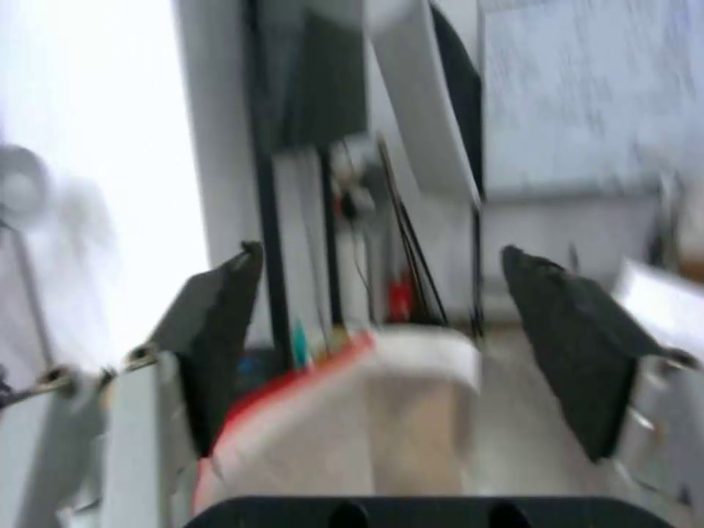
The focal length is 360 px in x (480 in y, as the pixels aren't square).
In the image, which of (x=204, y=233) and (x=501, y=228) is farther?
(x=501, y=228)

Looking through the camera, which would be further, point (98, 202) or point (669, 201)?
point (669, 201)

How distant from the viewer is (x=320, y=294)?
54.04 inches

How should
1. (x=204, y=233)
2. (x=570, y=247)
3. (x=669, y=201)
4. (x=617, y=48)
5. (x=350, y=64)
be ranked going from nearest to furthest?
(x=204, y=233) → (x=350, y=64) → (x=669, y=201) → (x=617, y=48) → (x=570, y=247)

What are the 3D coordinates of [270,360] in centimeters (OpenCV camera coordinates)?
(-17.8, 15.5, 77.1)

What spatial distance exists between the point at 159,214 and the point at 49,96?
0.32 meters

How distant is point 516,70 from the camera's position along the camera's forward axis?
2.38 metres

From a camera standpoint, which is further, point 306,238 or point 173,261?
point 306,238

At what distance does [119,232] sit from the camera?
2.795ft

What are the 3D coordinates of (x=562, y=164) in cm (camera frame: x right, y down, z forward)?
(144.5, -51.7, 245.0)

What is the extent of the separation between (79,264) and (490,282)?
2.70m

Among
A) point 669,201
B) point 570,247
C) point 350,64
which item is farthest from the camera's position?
point 570,247

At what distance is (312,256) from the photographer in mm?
1293

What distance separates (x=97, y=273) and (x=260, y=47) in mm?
591

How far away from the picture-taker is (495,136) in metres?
2.50

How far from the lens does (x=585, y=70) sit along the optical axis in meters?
2.30

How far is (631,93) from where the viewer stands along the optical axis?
7.466 feet

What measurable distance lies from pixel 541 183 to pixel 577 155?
0.26 metres

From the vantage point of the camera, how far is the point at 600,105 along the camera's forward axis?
232.7 centimetres

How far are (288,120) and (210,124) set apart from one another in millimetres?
172

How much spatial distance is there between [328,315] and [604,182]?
7.064ft

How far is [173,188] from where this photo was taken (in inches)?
31.12

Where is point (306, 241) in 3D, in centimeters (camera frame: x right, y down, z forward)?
(-16.0, -6.0, 125.3)
